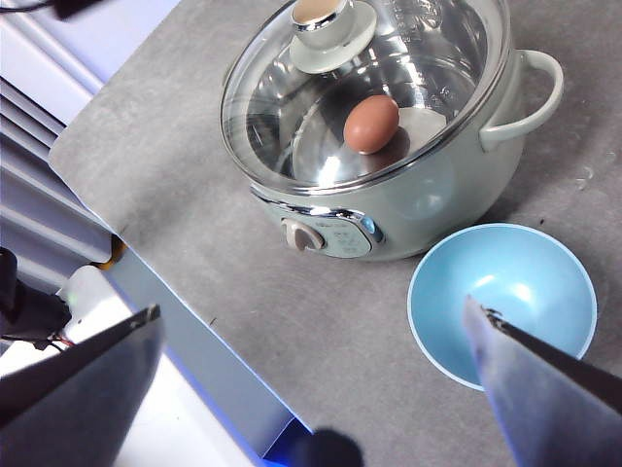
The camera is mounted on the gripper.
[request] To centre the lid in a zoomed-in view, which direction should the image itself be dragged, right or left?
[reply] left
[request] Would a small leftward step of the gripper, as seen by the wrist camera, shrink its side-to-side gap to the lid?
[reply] no
